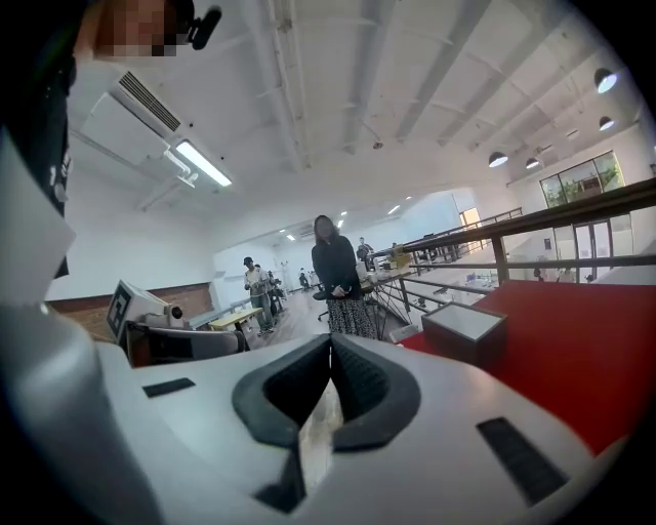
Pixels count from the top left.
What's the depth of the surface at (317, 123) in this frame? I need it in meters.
2.332 m
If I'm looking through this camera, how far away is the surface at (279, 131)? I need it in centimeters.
222.3 cm
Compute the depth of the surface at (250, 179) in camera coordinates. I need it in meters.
3.158 m
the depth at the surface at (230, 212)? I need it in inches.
133.2 in
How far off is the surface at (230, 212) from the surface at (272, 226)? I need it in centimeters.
119.7 cm
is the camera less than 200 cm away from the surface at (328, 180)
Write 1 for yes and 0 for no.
0
